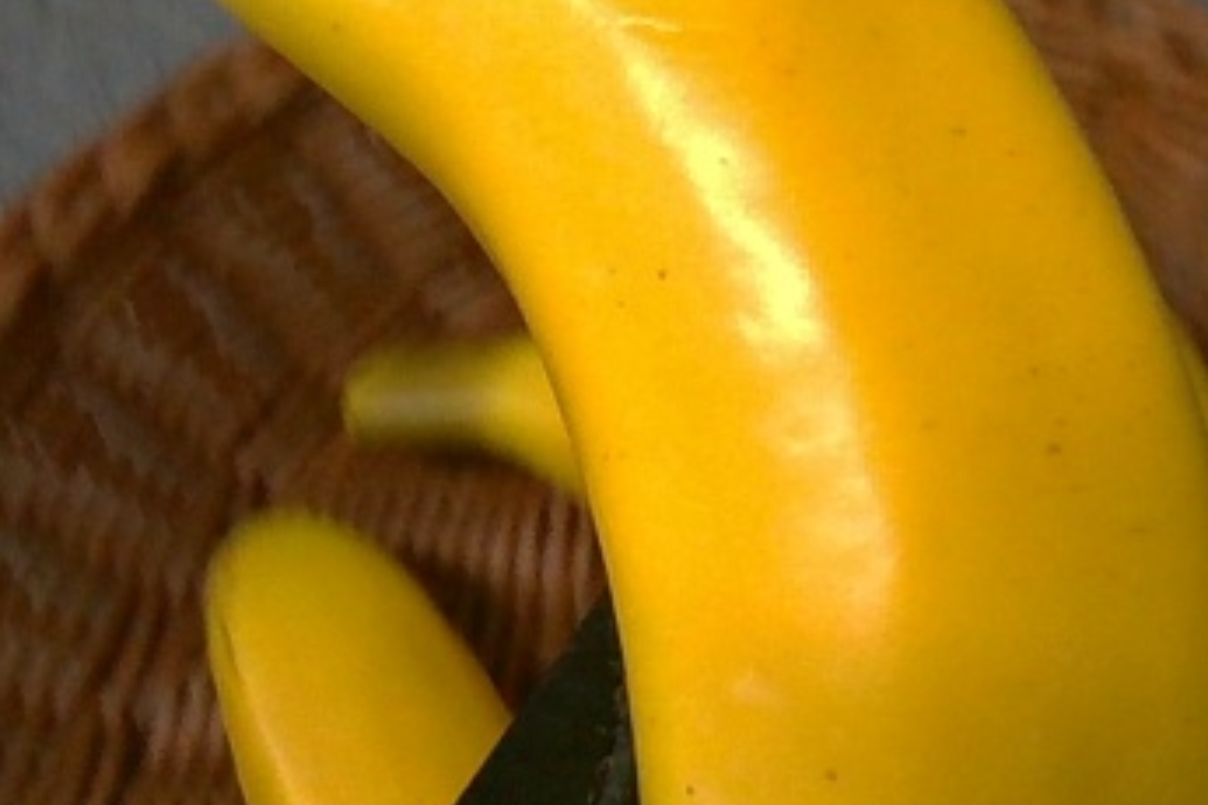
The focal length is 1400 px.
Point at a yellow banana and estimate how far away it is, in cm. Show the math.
Pixel: (369, 715)
Edge pixels: (235, 765), (478, 664)
Size in pixels = sqrt((478 - 235)^2 + (765 - 664)^2) = 263 px
Physical size: about 3.2 cm
Distance from the camera = focal length * physical size / size in pixels = 1400 * 3.2 / 263 = 17.0 cm
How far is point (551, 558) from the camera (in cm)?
23.9
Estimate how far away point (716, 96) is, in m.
0.075
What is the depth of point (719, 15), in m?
0.076
